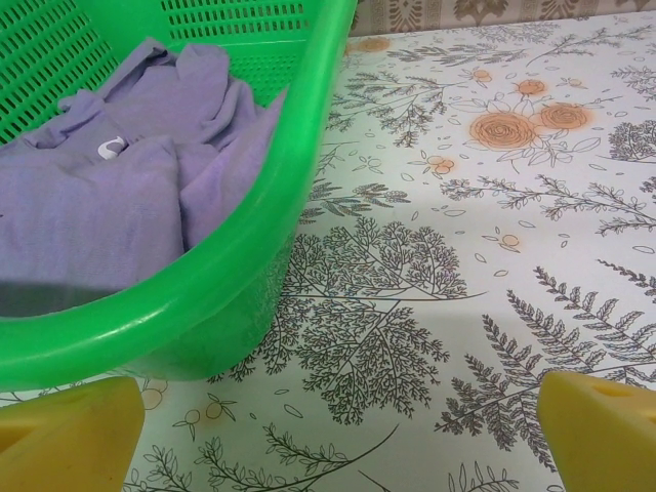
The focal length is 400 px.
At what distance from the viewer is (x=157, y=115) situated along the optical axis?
25.3cm

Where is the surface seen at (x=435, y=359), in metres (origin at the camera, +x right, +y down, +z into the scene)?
(0.043, 0.047, 0.165)

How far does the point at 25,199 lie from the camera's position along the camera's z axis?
17.1 centimetres

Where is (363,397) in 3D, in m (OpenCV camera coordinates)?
(0.013, 0.060, 0.159)

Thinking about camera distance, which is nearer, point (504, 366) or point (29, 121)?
point (504, 366)

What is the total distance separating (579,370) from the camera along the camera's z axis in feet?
0.51

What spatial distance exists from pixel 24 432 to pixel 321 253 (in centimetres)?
15.0

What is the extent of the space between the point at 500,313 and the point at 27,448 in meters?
0.17

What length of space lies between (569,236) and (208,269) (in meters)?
0.18

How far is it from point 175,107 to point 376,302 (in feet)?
0.61

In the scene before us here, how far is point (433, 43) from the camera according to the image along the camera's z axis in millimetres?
342

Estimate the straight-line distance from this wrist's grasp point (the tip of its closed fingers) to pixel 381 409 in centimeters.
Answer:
7.1

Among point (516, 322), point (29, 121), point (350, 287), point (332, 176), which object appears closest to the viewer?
point (516, 322)

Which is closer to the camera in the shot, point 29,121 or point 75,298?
point 75,298

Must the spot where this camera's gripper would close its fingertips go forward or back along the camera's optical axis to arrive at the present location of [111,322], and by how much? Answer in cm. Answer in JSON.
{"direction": "back", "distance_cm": 1.9}

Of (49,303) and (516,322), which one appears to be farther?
(516,322)

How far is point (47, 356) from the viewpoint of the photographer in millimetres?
73

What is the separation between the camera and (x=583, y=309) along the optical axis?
17.1cm

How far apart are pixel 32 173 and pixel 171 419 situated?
0.422ft

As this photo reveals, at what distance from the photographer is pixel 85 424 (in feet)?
0.25

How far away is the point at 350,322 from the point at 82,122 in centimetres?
22.0

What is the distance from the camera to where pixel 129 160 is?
0.18 meters

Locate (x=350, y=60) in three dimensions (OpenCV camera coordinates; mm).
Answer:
(16, -159, 341)

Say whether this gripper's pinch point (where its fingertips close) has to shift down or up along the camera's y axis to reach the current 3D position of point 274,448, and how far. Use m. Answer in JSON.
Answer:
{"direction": "down", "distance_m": 0.043}

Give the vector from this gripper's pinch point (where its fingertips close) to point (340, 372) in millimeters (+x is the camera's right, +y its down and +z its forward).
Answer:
(2, 18, 73)

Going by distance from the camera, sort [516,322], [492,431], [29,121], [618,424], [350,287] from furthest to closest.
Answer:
1. [29,121]
2. [350,287]
3. [516,322]
4. [492,431]
5. [618,424]

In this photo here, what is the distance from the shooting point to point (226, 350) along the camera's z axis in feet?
0.47
